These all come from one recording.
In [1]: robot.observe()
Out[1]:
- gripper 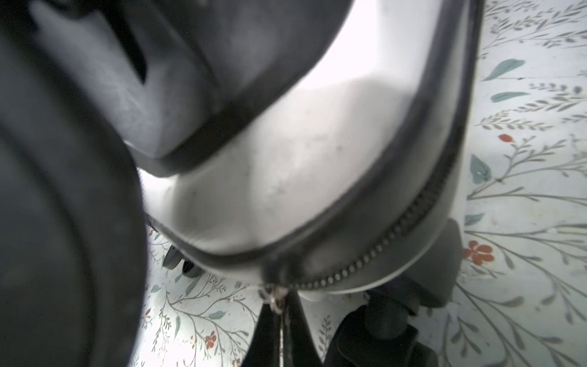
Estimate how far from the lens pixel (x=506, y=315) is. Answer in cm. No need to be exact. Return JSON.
{"value_cm": 12}
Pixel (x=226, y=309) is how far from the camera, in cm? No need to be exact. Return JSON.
{"value_cm": 23}
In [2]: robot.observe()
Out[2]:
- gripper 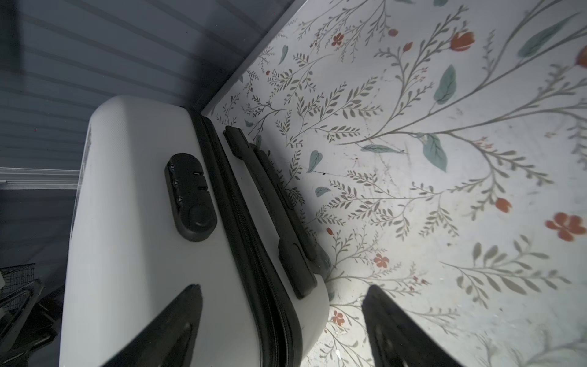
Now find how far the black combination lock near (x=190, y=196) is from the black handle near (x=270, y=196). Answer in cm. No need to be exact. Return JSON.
{"value_cm": 9}
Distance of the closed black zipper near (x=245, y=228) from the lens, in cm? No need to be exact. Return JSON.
{"value_cm": 20}
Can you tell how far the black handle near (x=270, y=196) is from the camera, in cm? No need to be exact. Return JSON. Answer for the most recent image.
{"value_cm": 23}
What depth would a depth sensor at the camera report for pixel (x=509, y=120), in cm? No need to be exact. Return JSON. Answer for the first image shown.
{"value_cm": 17}
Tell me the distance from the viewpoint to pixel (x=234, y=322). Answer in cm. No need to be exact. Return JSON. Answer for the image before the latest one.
{"value_cm": 22}
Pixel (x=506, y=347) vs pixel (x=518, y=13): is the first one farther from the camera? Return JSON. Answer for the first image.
{"value": false}
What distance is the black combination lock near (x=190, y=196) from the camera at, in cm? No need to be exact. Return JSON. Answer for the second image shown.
{"value_cm": 18}
